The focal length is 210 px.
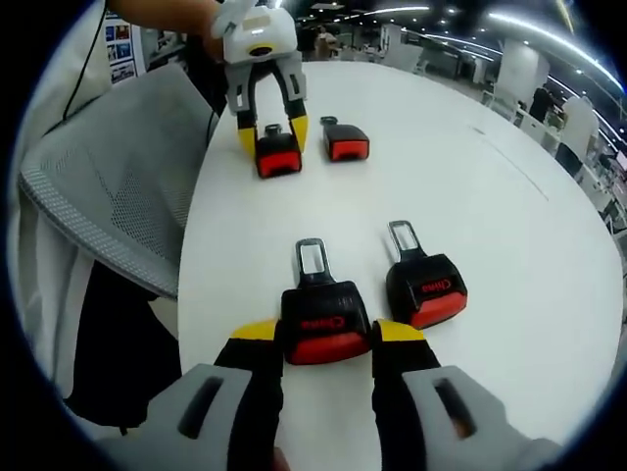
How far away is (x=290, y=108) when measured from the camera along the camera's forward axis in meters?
0.218

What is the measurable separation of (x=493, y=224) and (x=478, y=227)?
1.30 inches

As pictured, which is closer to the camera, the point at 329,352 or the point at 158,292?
the point at 329,352

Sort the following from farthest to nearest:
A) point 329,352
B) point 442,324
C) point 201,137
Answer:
point 201,137
point 442,324
point 329,352

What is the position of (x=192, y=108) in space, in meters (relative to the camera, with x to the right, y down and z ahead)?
(-0.256, -0.256, 0.305)

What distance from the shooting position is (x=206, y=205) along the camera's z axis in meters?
0.216

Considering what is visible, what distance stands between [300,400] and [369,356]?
0.056 m

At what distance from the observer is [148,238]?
0.154m

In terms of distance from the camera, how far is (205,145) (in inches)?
13.10

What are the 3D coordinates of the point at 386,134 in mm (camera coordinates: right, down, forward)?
(114, -169, 310)

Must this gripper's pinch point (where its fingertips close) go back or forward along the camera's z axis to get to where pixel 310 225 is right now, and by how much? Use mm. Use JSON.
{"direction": "forward", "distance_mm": 71}

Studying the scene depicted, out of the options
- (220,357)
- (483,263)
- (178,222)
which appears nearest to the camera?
(220,357)

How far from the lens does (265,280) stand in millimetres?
161

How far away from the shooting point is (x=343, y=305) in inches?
4.63

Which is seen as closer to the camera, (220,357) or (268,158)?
(220,357)

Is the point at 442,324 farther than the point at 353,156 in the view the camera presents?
No

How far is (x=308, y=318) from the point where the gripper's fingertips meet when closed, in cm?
2.3

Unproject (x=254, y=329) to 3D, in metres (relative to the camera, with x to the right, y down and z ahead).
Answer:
(-0.032, 0.047, 0.093)

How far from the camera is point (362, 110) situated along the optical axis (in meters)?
0.373

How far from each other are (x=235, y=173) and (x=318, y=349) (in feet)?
0.779

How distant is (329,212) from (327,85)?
50.8 centimetres

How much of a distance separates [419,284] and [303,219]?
12.3 cm

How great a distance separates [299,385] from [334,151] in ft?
0.773

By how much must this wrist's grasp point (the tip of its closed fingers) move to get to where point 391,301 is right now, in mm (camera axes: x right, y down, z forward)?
(48, -14, 13)

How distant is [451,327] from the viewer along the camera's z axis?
0.129 meters

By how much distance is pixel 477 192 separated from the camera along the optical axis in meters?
0.228

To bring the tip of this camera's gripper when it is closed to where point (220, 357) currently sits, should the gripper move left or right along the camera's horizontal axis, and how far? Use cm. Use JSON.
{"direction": "left", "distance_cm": 4.4}
